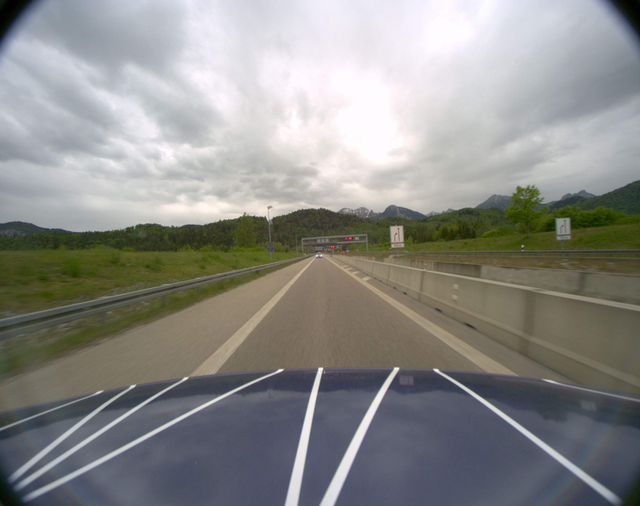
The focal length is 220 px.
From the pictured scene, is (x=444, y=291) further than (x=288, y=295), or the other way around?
(x=288, y=295)

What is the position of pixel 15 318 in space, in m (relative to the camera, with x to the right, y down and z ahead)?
(-8.47, 1.73, 6.23)

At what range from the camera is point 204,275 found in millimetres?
16756

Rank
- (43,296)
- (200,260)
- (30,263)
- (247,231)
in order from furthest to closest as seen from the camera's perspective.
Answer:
(247,231) > (200,260) > (30,263) > (43,296)

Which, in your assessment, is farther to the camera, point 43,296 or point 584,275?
point 43,296

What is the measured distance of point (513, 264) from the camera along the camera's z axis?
8279mm

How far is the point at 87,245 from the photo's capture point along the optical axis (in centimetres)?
1891

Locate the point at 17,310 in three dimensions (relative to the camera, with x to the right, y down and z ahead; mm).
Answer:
(-8855, 1610, 6557)

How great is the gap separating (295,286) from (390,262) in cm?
1257

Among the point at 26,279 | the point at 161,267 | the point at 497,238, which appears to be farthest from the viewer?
the point at 497,238

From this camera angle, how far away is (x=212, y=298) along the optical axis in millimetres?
8889

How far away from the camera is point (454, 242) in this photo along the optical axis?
155 ft

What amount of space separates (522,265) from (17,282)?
18.1 m

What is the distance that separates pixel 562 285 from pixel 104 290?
51.6 ft

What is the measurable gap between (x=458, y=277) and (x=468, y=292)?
7057 mm

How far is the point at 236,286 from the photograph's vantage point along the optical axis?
1194 centimetres

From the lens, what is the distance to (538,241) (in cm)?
2734

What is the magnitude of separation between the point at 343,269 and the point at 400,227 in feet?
22.2

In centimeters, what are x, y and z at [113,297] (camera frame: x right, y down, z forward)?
(-833, 168, 902)

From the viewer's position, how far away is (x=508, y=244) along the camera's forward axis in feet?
101

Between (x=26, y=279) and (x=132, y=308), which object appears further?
(x=26, y=279)

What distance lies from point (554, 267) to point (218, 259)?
25.3m

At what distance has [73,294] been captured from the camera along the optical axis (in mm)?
8295
